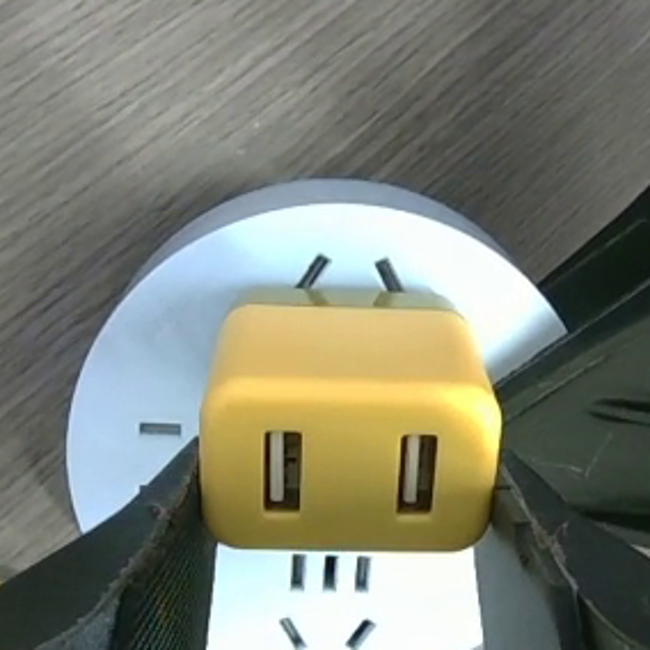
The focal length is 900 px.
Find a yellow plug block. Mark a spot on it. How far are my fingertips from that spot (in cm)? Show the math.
Where the fingertips would meet: pixel (355, 454), depth ≈ 14.9 cm
Yellow plug block: pixel (351, 413), depth ≈ 11.8 cm
Ahead = object depth - fingertip depth = 11.8 - 14.9 = -3.1 cm
Right of the fingertips ≈ 0.0 cm
Down from the fingertips ≈ -0.9 cm
Total distance = √(ahead² + right² + down²) = √((-3.1)² + 0.0² + (-0.9)²) = 3.2 cm
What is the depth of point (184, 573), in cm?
11.0
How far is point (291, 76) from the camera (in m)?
0.204
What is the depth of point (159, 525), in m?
0.103
